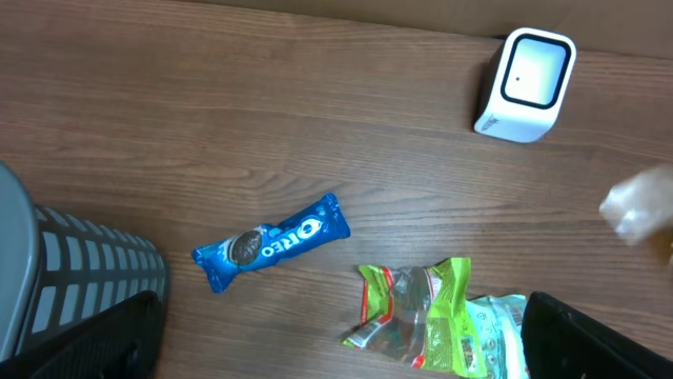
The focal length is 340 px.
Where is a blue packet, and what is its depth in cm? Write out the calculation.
Pixel: (250, 252)
Opposite edges: (205, 271), (340, 213)
Size in the image = √((340 − 205)² + (271 − 213)²) = 147 px
Physical size ≈ 18.1 cm
Depth = focal length × physical size ÷ size in the image = 340 × 18.1 ÷ 147 = 41.9 cm
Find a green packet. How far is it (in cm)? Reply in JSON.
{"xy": [447, 333], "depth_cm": 40.7}
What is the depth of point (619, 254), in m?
0.459
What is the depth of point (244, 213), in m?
0.463
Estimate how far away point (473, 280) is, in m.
0.449
